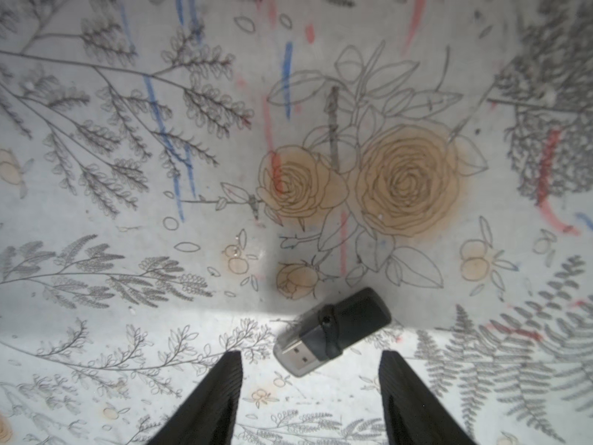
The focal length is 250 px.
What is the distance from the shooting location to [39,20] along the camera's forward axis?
0.091m

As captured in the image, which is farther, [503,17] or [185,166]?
[185,166]

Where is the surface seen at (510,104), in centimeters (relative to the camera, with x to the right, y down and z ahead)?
(7.0, -3.6, 7.7)

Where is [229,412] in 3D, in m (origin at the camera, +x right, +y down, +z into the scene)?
(-0.022, 0.060, 0.086)

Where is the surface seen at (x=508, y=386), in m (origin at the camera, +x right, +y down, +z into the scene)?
(0.101, 0.072, 0.112)

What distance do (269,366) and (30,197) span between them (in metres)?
0.129

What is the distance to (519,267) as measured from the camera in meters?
0.094

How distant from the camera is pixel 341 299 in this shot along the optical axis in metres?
0.110

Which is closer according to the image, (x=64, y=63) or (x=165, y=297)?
(x=64, y=63)

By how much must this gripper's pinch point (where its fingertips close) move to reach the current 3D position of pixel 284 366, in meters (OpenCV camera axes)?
(-0.012, 0.011, 0.021)

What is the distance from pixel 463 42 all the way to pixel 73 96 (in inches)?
5.41

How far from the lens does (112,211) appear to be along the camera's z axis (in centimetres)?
11.1

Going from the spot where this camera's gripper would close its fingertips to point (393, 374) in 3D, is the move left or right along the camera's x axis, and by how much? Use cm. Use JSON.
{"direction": "right", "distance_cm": 2.6}

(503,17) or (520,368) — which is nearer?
(503,17)

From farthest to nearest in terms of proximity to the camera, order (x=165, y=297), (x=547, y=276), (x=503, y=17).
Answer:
(x=165, y=297) → (x=547, y=276) → (x=503, y=17)

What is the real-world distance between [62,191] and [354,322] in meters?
0.134

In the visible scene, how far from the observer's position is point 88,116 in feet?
0.326

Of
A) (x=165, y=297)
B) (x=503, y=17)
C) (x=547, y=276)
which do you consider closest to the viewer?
(x=503, y=17)

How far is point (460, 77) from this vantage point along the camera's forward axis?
0.253ft

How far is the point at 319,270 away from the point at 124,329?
0.105 m

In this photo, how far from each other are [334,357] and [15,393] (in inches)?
7.73

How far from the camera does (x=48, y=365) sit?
14.8 centimetres

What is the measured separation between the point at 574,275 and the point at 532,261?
0.058 ft

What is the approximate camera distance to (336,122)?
8.7 centimetres

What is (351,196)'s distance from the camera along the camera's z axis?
3.72 inches

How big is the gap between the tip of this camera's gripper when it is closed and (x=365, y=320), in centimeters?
2.7

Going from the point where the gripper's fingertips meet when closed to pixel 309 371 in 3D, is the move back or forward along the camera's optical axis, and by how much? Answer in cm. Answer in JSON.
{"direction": "forward", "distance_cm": 2.0}
